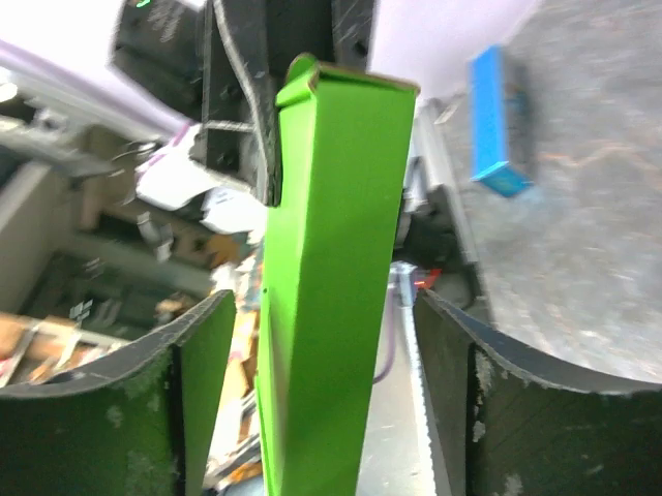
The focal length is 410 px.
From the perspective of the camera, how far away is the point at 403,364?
513 mm

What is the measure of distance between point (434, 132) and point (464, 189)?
16.0 cm

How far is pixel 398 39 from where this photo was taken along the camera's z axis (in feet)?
2.04

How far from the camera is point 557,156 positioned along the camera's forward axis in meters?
0.40

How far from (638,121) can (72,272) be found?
3998mm

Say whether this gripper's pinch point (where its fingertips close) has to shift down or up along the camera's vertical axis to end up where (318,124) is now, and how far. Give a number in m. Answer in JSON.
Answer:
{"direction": "up", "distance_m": 0.048}

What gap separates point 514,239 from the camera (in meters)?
0.42

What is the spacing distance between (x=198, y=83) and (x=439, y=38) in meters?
0.49

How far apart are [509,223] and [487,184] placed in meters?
0.05

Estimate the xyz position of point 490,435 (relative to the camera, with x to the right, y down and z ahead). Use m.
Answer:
(0.030, 0.035, 0.076)

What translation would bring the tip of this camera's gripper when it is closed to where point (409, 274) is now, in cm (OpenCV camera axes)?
(11.5, 1.8, 42.1)

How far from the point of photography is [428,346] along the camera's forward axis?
12.0 cm

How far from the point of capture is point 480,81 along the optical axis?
1.577 ft

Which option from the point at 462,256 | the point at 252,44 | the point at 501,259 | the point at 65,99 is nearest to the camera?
the point at 252,44

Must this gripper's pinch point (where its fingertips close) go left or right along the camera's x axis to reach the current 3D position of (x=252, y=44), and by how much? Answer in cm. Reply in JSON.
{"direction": "left", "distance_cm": 2.7}

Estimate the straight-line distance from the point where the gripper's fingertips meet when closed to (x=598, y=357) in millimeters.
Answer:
265

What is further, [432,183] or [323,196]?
[432,183]

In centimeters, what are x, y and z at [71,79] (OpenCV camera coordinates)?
(-44.4, -29.2, 68.9)

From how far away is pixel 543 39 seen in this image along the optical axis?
0.48 metres

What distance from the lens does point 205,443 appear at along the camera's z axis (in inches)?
4.18

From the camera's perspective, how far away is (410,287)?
0.56 meters

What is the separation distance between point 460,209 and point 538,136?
4.81 inches

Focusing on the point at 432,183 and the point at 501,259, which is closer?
the point at 501,259

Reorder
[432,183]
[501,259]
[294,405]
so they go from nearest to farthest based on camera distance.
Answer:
[294,405]
[501,259]
[432,183]

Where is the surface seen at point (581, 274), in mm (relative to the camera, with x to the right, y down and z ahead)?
(212, 22, 337)

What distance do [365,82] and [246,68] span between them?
6.7cm

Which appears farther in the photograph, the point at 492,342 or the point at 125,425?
the point at 492,342
